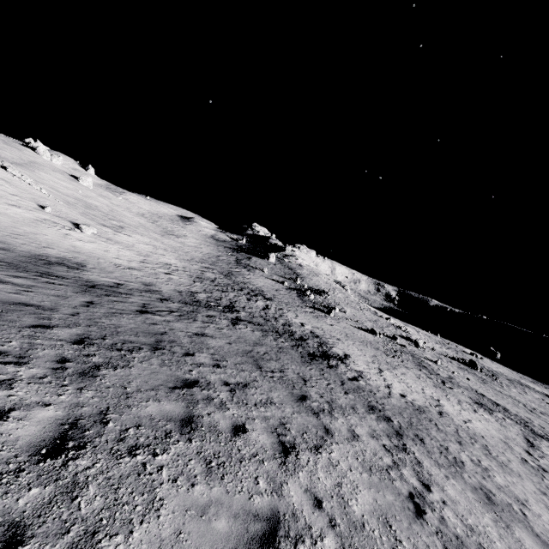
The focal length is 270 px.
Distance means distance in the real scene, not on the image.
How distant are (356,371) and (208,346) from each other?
11.0 m

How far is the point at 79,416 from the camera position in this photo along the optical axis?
448 cm

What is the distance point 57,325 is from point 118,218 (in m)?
51.7

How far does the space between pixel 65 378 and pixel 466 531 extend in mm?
8784

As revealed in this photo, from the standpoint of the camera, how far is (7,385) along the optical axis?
14.7 ft

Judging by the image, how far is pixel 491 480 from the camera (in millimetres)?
9250

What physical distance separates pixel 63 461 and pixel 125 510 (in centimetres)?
108

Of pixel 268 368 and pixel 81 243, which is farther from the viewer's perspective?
pixel 81 243

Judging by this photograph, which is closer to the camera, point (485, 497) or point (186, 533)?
point (186, 533)

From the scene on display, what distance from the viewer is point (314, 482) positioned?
521cm

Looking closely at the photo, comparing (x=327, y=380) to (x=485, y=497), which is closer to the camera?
(x=485, y=497)

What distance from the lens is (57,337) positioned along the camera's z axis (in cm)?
695

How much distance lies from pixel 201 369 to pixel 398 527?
5.99 m

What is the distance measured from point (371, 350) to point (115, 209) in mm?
58639

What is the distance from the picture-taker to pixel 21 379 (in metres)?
4.78

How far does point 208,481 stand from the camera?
4184mm

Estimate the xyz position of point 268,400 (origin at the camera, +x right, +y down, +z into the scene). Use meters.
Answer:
(-0.19, 3.73, 8.16)

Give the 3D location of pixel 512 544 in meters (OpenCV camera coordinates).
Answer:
(5.25, 5.95, 6.05)

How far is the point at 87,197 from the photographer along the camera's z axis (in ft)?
174

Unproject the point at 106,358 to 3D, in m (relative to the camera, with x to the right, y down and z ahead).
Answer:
(-4.22, 2.10, 6.91)

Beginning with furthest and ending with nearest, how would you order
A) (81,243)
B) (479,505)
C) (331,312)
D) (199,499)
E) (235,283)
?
(331,312), (235,283), (81,243), (479,505), (199,499)

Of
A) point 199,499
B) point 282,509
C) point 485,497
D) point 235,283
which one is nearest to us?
point 199,499

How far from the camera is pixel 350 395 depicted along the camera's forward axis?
40.1 ft
